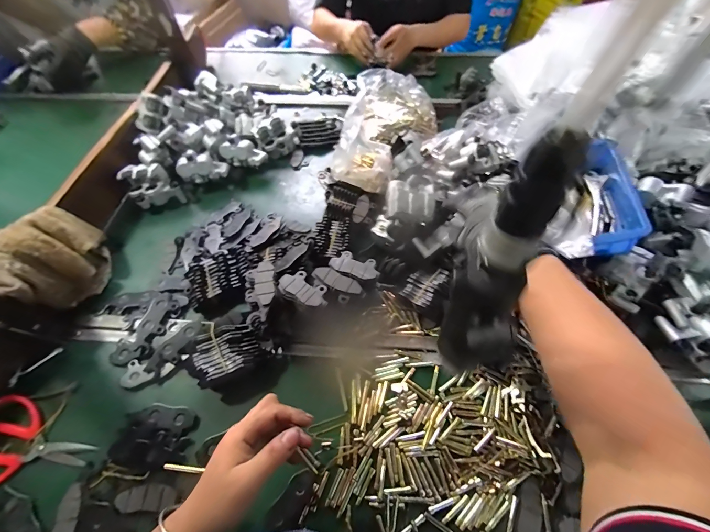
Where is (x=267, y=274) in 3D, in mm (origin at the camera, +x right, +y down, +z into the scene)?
(-126, 12, 429)

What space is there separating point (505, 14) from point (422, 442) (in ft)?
7.502

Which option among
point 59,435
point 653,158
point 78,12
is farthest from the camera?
point 78,12

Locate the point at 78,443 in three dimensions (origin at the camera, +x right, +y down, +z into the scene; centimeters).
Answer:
(-36.9, 23.7, 39.8)

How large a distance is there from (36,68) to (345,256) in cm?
112.0

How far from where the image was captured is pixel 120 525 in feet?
1.152

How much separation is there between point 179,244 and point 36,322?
0.736 feet

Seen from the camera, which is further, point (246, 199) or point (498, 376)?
point (246, 199)

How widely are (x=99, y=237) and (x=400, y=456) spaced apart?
636 millimetres

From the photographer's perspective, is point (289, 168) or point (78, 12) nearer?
point (289, 168)

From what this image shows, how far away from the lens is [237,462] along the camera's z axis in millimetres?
262

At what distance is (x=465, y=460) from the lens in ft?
1.242

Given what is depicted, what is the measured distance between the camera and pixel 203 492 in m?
0.256

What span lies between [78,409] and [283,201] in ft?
1.508

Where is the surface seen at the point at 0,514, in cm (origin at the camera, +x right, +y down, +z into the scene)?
(-42.2, 29.5, 35.5)

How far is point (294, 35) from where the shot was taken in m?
2.233

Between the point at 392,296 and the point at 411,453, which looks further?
the point at 392,296

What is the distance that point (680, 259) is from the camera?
0.438 metres

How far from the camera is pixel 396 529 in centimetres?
34.4

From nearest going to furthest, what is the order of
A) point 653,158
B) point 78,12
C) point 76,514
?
1. point 76,514
2. point 653,158
3. point 78,12

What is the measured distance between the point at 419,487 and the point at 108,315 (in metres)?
0.535

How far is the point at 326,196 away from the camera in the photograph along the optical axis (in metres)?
0.612

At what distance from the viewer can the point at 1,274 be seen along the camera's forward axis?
15.64 inches
